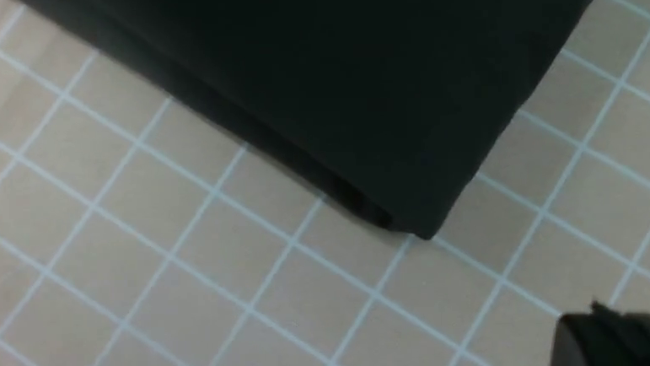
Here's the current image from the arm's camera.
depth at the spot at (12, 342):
0.373 metres
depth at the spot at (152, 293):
0.375 metres
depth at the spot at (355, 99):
0.376 metres
